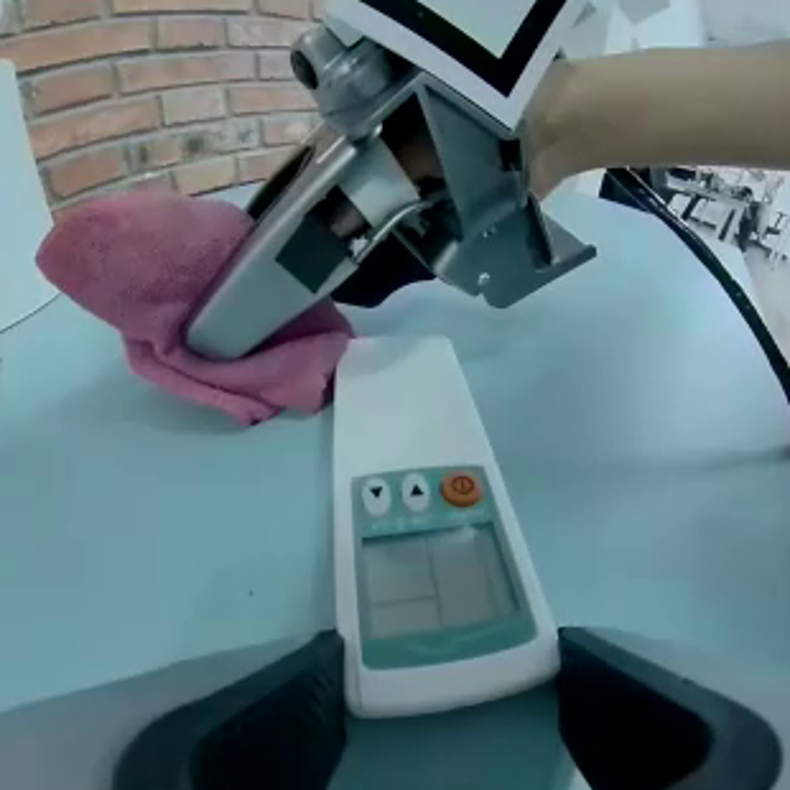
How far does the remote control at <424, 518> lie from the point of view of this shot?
The depth is 4.3 inches.

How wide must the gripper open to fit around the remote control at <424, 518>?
Around 2.1 inches across.

